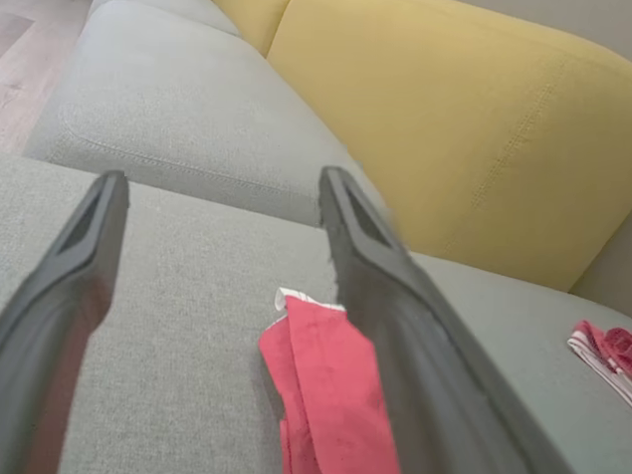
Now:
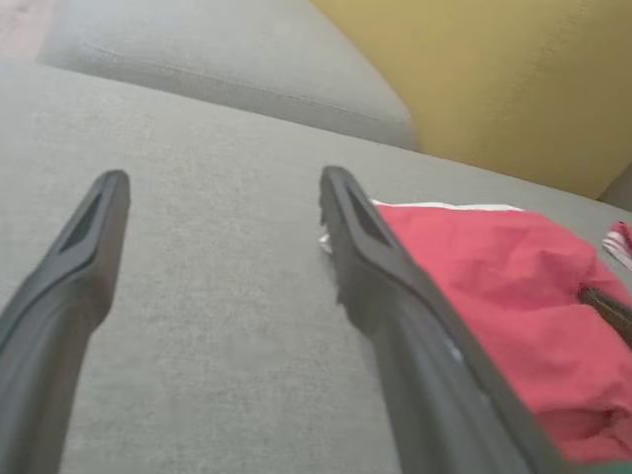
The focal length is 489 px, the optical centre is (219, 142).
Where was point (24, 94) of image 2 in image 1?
[12, 194]
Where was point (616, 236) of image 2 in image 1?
[580, 335]
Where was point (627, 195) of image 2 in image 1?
[598, 286]
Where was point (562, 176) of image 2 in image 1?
[534, 267]
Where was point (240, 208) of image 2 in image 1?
[213, 314]
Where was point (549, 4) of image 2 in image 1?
[510, 105]
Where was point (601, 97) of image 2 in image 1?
[564, 192]
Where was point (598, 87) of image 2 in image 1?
[561, 182]
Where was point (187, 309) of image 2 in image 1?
[157, 423]
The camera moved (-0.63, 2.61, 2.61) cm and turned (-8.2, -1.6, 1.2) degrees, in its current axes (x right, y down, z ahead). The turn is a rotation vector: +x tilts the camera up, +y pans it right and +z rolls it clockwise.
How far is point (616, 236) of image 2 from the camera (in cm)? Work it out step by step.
Match in image 1: (580, 335)
Lens distortion: too large to triangulate
Estimated depth ≈ 44.9 cm
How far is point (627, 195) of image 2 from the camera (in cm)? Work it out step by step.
Match in image 1: (598, 286)
Lens distortion: too large to triangulate
Estimated depth ≈ 76.9 cm
